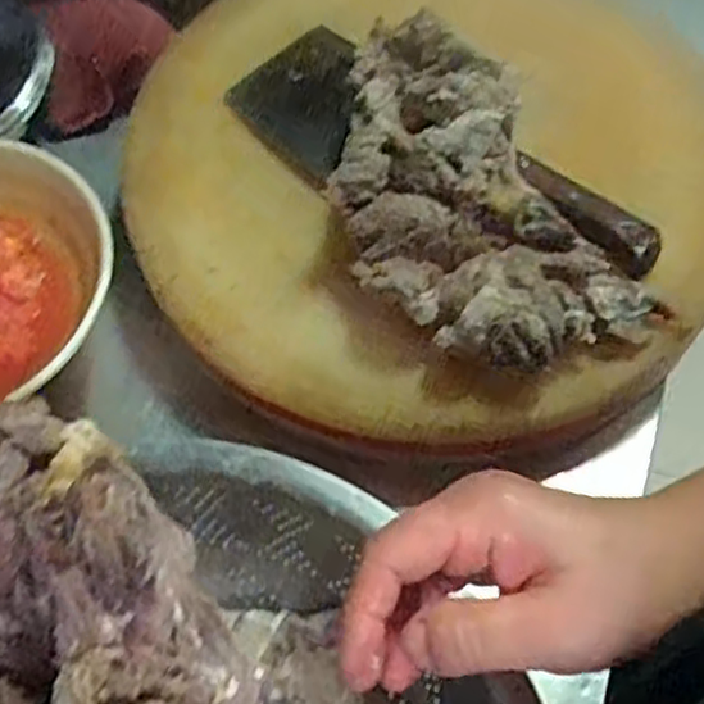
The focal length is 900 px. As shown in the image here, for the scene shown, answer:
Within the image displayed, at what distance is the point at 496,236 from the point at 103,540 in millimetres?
266

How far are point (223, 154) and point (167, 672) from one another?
357mm

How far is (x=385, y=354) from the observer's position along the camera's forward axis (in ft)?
1.747

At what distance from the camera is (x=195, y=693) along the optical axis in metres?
0.356

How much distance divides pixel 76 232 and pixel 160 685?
1.055ft

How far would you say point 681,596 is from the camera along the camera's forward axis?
313 millimetres

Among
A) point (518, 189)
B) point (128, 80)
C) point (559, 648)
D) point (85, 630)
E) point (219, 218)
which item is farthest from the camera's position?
point (128, 80)

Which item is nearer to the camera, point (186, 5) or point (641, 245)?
point (641, 245)

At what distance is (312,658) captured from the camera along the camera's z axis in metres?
0.495

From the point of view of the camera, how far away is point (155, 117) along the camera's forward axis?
60.0 centimetres

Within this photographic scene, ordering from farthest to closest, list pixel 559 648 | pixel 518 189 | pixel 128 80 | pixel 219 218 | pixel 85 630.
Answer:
pixel 128 80
pixel 219 218
pixel 518 189
pixel 85 630
pixel 559 648

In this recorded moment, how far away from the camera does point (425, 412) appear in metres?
0.515

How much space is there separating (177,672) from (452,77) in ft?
1.154

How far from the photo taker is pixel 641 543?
1.043 feet

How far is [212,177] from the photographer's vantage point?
1.960 feet

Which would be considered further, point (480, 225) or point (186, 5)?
point (186, 5)

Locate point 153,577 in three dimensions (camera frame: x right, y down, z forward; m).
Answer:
(-0.078, 0.089, 0.361)

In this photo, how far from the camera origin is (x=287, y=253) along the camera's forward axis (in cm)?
58.7

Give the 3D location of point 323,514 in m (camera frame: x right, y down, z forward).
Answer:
(-0.014, 0.081, 0.453)

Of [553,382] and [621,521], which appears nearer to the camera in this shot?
[621,521]

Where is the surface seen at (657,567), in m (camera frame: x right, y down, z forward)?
(0.105, 0.074, 0.313)

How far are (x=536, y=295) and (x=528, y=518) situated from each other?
0.625 feet

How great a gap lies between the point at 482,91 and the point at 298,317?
0.554ft
